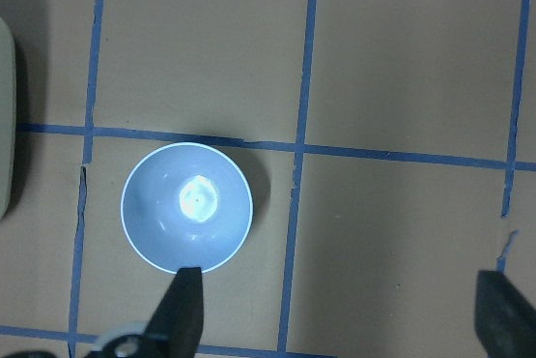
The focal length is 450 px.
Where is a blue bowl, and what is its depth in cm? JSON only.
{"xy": [186, 200], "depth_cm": 51.2}
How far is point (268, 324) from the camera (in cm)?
51.9
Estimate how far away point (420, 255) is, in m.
0.515
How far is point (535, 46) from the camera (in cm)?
51.0
